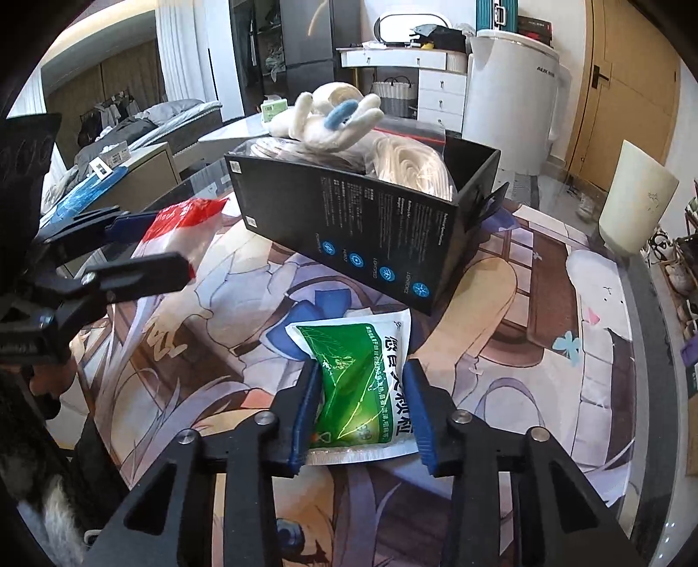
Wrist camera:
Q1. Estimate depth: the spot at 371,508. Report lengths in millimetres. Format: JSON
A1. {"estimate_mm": 90}

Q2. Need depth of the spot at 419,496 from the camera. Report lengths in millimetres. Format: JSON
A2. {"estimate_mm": 93}

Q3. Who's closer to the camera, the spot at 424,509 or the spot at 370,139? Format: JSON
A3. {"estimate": "spot at 424,509"}

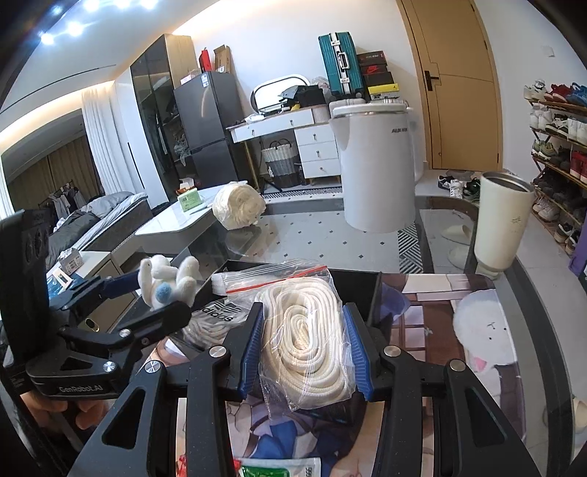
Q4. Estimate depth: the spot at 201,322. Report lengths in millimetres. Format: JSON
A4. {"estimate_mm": 172}

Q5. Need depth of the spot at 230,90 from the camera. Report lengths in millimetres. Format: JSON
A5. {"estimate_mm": 1864}

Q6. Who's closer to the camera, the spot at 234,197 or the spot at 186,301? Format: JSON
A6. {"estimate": "spot at 186,301"}

